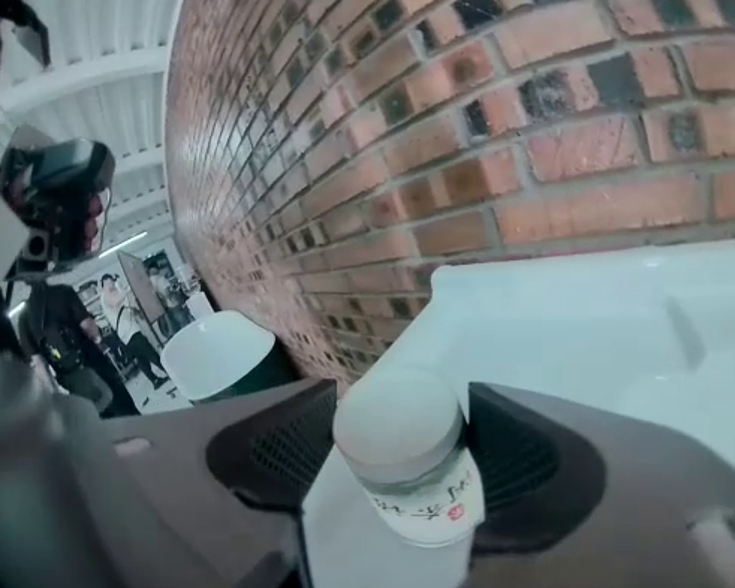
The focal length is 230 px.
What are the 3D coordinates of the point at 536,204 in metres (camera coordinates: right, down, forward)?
(0.180, -0.094, 0.189)

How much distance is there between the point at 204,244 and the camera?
5.596 feet

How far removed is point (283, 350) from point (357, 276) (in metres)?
1.01

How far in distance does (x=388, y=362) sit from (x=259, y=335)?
4.351 ft

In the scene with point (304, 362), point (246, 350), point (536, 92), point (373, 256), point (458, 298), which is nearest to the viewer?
point (536, 92)

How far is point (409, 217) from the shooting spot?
310 millimetres

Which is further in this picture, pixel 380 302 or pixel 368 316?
pixel 368 316

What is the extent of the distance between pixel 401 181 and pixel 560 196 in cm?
20.1

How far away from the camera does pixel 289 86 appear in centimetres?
31.9

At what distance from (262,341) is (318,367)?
1.467 feet

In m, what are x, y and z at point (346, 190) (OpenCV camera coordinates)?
(-0.039, -0.176, 0.364)

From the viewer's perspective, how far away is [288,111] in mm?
355

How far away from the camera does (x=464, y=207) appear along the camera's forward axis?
247mm

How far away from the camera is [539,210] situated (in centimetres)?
18.9

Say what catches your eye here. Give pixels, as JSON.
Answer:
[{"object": "cup", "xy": [404, 461]}, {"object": "brick wall", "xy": [565, 78]}]

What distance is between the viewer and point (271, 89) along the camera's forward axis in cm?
35.1

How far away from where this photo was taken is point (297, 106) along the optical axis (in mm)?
336
